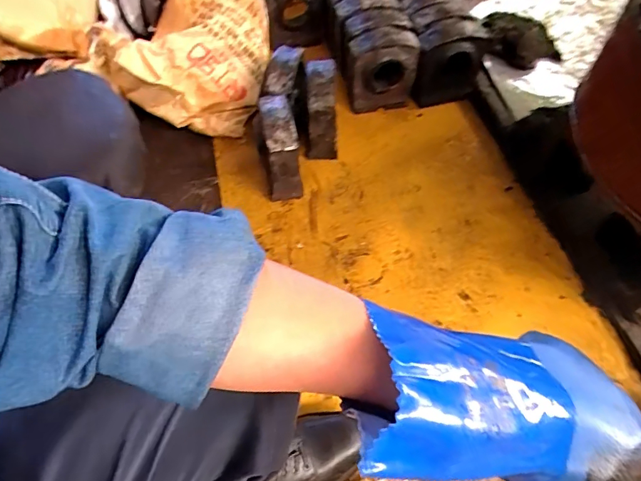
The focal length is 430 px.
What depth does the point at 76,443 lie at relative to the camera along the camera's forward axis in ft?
0.95

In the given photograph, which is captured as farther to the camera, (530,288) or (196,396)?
(530,288)

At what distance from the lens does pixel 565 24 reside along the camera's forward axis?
1.16 m

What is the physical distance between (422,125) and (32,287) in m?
0.95

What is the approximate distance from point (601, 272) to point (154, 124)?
99.5 centimetres

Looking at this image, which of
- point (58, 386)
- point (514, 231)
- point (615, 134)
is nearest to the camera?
point (58, 386)

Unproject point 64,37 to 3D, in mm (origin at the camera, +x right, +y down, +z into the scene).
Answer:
(-577, -458, 972)

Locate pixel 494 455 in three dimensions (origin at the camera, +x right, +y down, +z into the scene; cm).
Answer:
(8.7, 10.8, 21.7)

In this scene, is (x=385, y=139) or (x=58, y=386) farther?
(x=385, y=139)

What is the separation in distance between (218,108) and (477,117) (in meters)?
0.61

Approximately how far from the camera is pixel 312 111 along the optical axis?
870mm

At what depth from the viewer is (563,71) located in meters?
1.04

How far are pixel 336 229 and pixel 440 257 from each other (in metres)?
0.21

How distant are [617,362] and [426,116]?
630 mm

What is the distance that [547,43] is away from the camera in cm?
103.6

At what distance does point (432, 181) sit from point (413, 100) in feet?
0.73

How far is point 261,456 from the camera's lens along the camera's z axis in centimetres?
29.9

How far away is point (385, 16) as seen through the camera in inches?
36.24

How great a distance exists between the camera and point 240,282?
0.23m

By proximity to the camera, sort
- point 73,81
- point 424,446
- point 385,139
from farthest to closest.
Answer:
point 385,139
point 73,81
point 424,446

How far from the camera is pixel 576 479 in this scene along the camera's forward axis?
23.2 centimetres

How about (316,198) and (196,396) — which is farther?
(316,198)

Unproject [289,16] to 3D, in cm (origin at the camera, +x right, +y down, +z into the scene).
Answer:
(-7.8, -56.2, 108.2)
